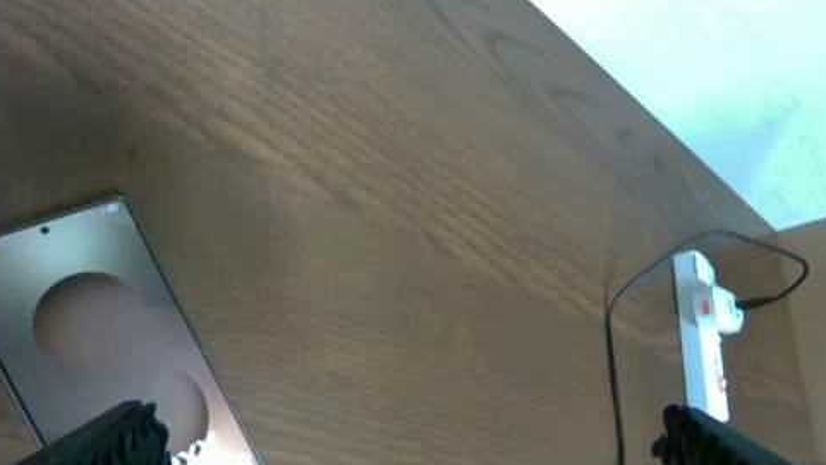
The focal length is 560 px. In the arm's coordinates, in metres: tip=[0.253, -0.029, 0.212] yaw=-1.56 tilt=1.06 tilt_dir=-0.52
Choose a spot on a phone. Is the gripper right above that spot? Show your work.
Phone: pixel (64, 290)
Spot straight below the gripper: (91, 452)
Gap right in the picture ≈ -0.028 m
Gap up in the picture ≈ 0.067 m
Picture right, in the arm's axes = (cos(yaw), sin(yaw)) = (cos(-1.56), sin(-1.56)) = (0.011, -1.000)
Picture up, in the arm's axes = (-sin(yaw), cos(yaw)) = (1.000, 0.011)
Move = gap right * picture right + gap up * picture up = -0.028 * (0.011, -1.000) + 0.067 * (1.000, 0.011) = (0.067, 0.029) m
Goal = tip + move = (0.253, -0.029) + (0.067, 0.029) = (0.320, 0.000) m
Length of the move = sqrt(0.067^2 + 0.029^2) = 0.073 m
Lined up (within 0.02 m)? 0.073 >= 0.02, so no
